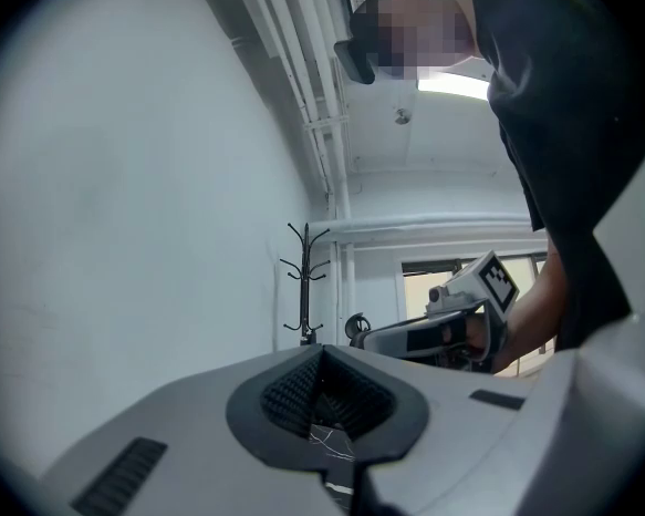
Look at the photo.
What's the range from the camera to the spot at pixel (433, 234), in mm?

1813 mm.

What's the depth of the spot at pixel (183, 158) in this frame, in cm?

48 cm.

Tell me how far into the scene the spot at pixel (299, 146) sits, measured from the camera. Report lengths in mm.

1906 mm.

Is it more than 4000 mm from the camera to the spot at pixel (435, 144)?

No.

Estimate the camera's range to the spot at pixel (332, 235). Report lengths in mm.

1939 mm.

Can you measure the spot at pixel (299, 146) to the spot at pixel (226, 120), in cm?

141 cm.

